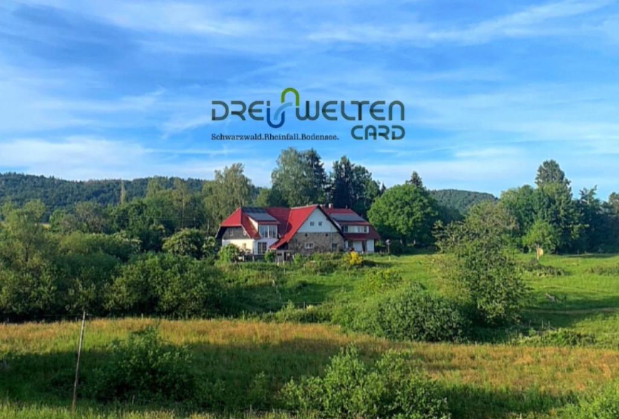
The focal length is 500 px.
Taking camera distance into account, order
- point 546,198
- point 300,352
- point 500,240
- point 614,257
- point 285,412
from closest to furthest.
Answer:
point 285,412, point 300,352, point 500,240, point 614,257, point 546,198

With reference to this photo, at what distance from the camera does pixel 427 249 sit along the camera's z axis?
67625mm

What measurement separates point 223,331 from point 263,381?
7.97 m

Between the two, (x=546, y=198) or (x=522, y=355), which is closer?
(x=522, y=355)

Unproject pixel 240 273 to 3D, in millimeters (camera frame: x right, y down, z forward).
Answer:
(-4944, 4577, 35406)

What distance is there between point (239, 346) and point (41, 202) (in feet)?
65.0

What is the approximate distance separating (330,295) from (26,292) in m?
17.0

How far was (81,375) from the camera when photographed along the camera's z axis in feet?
46.0

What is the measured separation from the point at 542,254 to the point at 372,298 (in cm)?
4517

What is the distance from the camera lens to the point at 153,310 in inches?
1095

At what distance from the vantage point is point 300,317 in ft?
86.2

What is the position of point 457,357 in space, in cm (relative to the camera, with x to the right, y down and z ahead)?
(529, 525, 1766)

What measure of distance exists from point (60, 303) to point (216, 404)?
17832 mm

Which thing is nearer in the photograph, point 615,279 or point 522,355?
point 522,355

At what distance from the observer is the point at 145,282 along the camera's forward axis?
2756 centimetres

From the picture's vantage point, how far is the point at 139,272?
2752 centimetres

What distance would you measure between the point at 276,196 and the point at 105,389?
63.8m

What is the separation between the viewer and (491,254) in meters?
27.0

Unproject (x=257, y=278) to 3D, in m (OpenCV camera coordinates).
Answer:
(-3.57, 4.76, 34.22)

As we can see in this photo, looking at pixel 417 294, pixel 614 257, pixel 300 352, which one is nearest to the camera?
pixel 300 352

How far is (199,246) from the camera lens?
4741 cm

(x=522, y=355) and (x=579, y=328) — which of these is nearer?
(x=522, y=355)

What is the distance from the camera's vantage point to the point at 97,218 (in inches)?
2430
